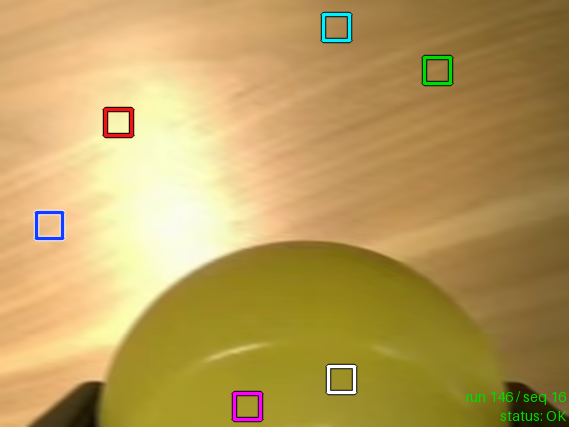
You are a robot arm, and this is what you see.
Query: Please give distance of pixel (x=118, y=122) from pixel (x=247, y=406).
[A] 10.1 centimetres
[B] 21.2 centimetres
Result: [B] 21.2 centimetres
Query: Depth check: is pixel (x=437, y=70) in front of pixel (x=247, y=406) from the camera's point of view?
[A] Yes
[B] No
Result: [B] No
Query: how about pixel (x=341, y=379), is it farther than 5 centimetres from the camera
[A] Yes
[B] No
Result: [A] Yes
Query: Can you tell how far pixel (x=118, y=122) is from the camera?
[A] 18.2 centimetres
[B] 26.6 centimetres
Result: [B] 26.6 centimetres
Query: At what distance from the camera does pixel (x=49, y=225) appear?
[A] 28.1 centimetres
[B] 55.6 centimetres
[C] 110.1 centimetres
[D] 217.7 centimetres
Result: [A] 28.1 centimetres
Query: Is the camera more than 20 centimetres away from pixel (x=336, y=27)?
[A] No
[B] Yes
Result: [B] Yes
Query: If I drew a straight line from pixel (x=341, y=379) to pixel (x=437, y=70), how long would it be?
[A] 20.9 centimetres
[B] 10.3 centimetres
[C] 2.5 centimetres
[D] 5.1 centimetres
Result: [A] 20.9 centimetres
